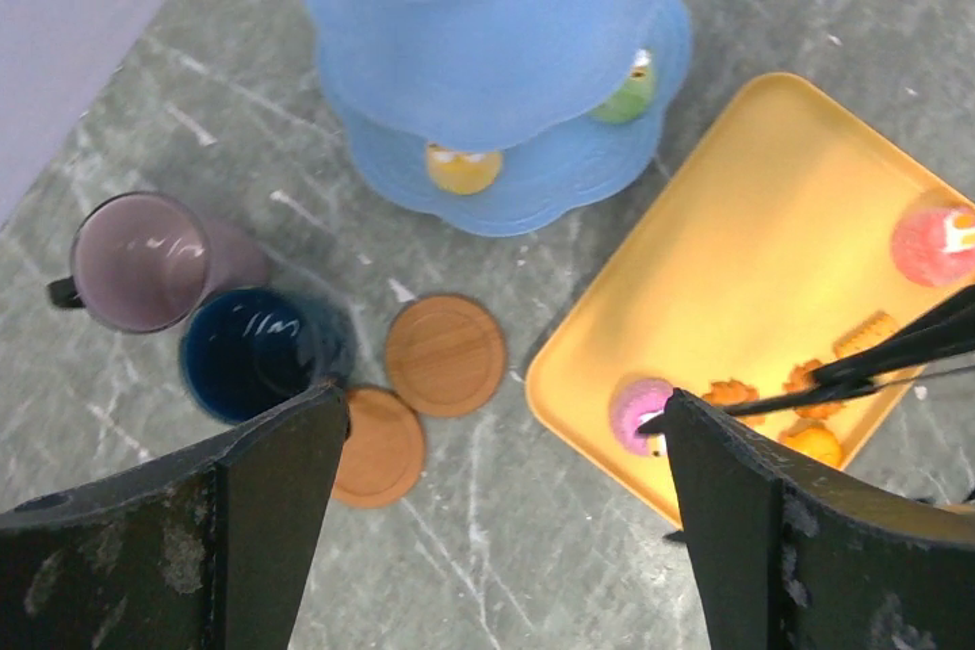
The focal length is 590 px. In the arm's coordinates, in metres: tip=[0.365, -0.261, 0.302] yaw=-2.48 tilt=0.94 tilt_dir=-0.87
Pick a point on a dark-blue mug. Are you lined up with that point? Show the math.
Dark-blue mug: pixel (270, 341)
Where the gripper would land, going straight down: (536, 371)
Offset right in the image ≈ -0.200 m
Offset up in the image ≈ 0.019 m
Image right, in the arm's axes = (cos(yaw), sin(yaw)) = (cos(-2.48), sin(-2.48)) = (-0.789, -0.614)
Image up, in the arm's axes = (-sin(yaw), cos(yaw)) = (0.614, -0.789)
Move = offset right * image right + offset up * image up = -0.200 * (-0.789, -0.614) + 0.019 * (0.614, -0.789) = (0.169, 0.108) m
Goal = tip + move = (0.365, -0.261) + (0.169, 0.108) = (0.534, -0.153) m
Distance to move = sqrt(0.169^2 + 0.108^2) = 0.201 m
Lined up (within 0.02 m)? 0.201 >= 0.02, so no
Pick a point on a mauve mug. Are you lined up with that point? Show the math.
Mauve mug: pixel (161, 256)
Where the gripper would land, going straight down: (536, 371)
Offset right in the image ≈ -0.273 m
Offset up in the image ≈ 0.079 m
Image right, in the arm's axes = (cos(yaw), sin(yaw)) = (cos(-2.48), sin(-2.48)) = (-0.789, -0.614)
Image up, in the arm's axes = (-sin(yaw), cos(yaw)) = (0.614, -0.789)
Move = offset right * image right + offset up * image up = -0.273 * (-0.789, -0.614) + 0.079 * (0.614, -0.789) = (0.264, 0.105) m
Goal = tip + move = (0.365, -0.261) + (0.264, 0.105) = (0.629, -0.156) m
Distance to move = sqrt(0.264^2 + 0.105^2) = 0.284 m
Lined up (within 0.02 m)? 0.284 >= 0.02, so no
